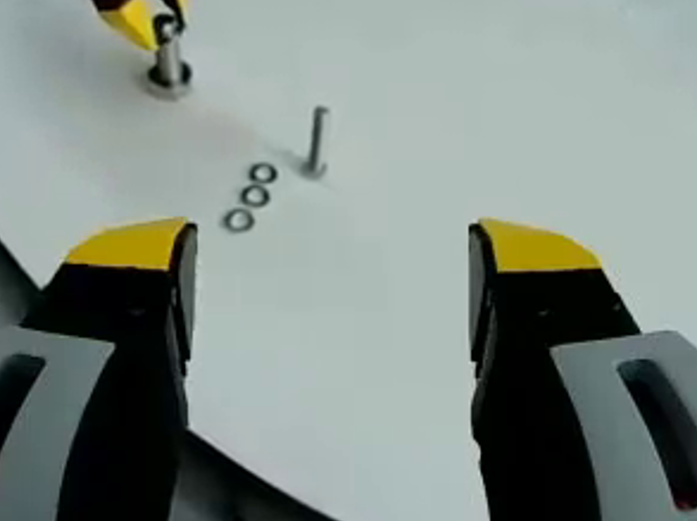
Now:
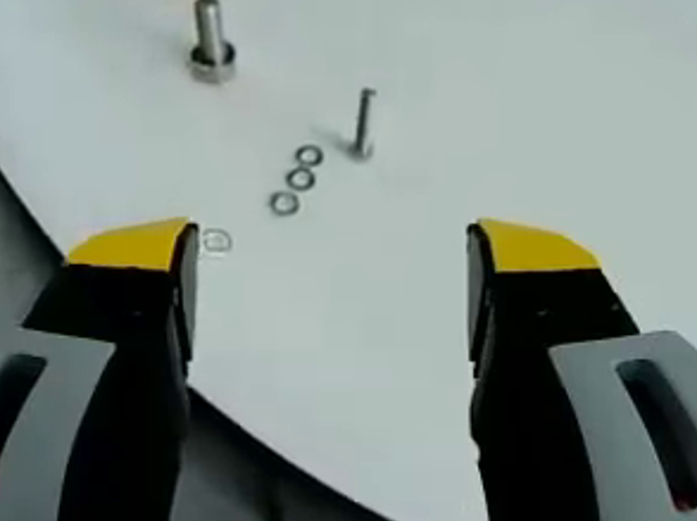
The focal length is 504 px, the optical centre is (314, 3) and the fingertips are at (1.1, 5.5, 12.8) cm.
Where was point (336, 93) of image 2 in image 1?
[292, 111]
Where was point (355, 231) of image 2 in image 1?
[312, 247]
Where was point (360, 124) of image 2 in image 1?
[313, 142]
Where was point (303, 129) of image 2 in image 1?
[257, 147]
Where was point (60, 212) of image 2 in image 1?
[18, 229]
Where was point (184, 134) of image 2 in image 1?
[140, 151]
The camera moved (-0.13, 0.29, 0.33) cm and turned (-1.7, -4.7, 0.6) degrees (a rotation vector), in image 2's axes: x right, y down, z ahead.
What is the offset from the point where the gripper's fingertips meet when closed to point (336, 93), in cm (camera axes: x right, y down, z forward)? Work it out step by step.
In image 1: (292, 111)
Lens distortion: small
Without the rotation = (292, 111) rotated by (1.7, 4.7, -0.6) degrees = (334, 95)
Disparity in x = 334 - 336 = -2 px, too small to triangulate
Depth ≈ 38.0 cm
Right of the camera = (x - centre x) × depth / focal length = (336 - 314) × 38.0 / 504 = 1.7 cm
Down from the camera = (y - centre y) × depth / focal length = (93 - 3) × 38.0 / 504 = 6.8 cm
From the fingertips = (right, down, depth) - fingertips = (1.7, 6.8, 38.0) - (1.1, 5.5, 12.8) = (0.6, 1.3, 25.2) cm
Between the fingers? no
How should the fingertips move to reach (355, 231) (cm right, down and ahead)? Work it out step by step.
In image 1: (312, 247)
Lens distortion: too large to triangulate
Depth ≈ 28.1 cm
Right of the camera ≈ 2.5 cm
Down from the camera ≈ 13.8 cm
From the fingertips = (right, down, depth) - fingertips = (2.5, 13.8, 28.1) - (1.1, 5.5, 12.8) = (1.4, 8.3, 15.3) cm
Between the fingers? no
